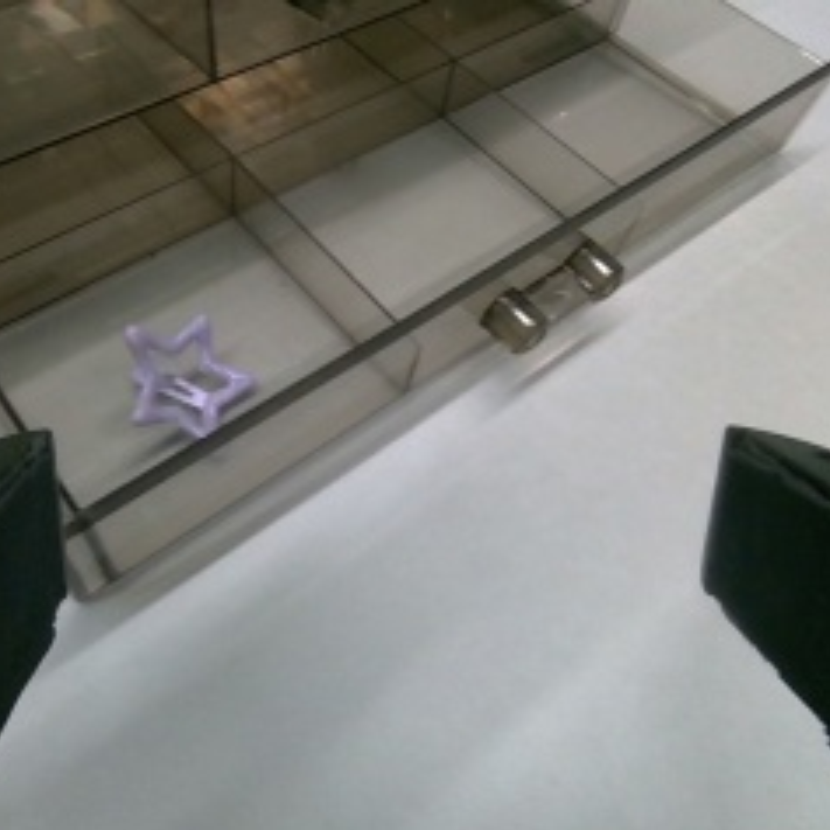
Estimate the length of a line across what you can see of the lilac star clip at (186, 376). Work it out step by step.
True span: about 2.4 cm
Endpoints: (138, 381), (246, 372)
Span in pixels = sqrt((246 - 138)^2 + (381 - 372)^2) = 108 px
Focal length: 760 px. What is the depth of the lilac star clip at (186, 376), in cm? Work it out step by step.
Depth = focal length * true span / span in pixels = 760 * 2.4 / 108 = 16.9 cm
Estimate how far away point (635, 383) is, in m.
0.174
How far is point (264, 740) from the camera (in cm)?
12.9
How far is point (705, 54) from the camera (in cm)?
24.9
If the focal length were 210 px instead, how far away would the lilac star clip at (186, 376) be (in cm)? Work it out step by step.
Depth = focal length * true span / span in pixels = 210 * 2.4 / 108 = 4.7 cm
